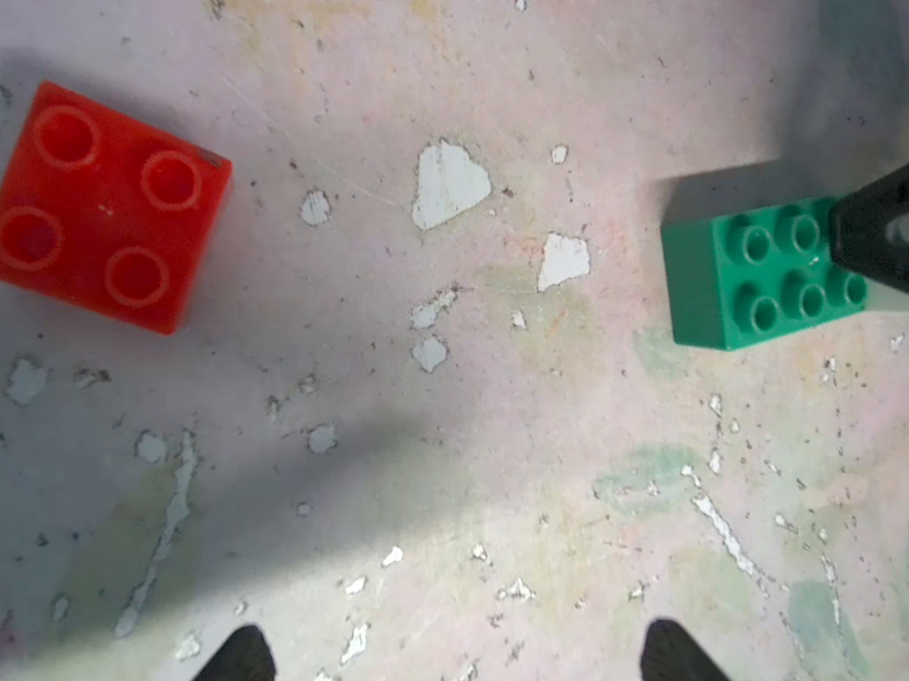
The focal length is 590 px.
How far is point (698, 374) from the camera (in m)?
0.16
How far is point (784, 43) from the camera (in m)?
0.17
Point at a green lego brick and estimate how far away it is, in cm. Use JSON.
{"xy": [756, 285], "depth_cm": 14.2}
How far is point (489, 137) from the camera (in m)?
0.14
